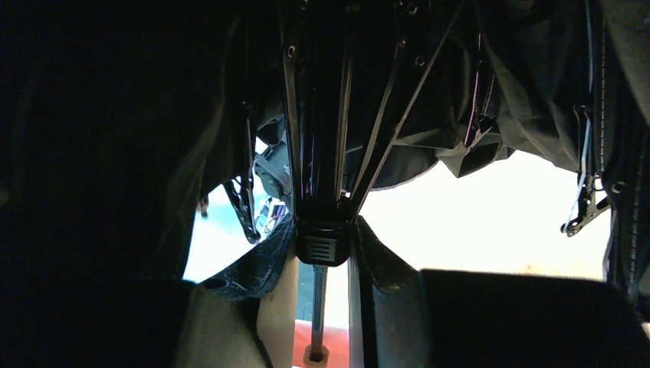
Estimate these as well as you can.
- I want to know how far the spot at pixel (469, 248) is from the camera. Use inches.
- That's 17.0 inches.
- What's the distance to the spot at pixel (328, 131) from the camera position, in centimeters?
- 11.3 centimeters, roughly.
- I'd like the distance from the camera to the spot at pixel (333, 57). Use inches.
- Its depth is about 4.2 inches.
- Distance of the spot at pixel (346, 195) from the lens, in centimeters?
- 12.4 centimeters or so.
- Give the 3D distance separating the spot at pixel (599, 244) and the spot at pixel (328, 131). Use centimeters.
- About 41.7 centimeters.
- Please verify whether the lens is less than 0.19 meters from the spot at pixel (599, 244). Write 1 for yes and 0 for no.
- 0
